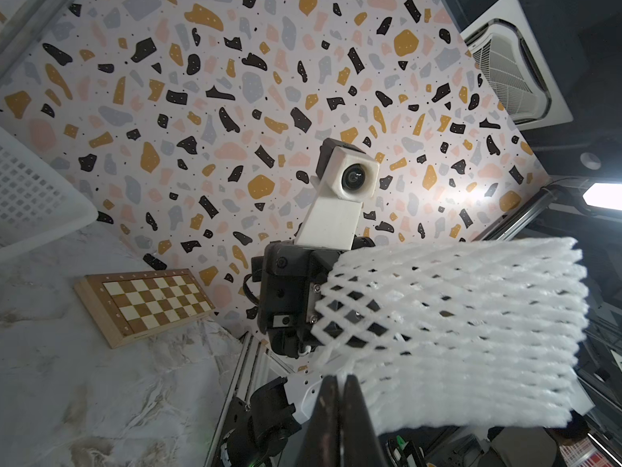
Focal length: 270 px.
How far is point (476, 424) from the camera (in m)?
0.111
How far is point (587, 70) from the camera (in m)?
1.846
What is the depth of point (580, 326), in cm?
10.3
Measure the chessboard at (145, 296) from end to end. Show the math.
True size ≈ 21.6 cm
Opposite edges: (91, 315), (194, 279)
Size in pixels = sqrt((194 - 91)^2 + (315 - 279)^2) = 109 px
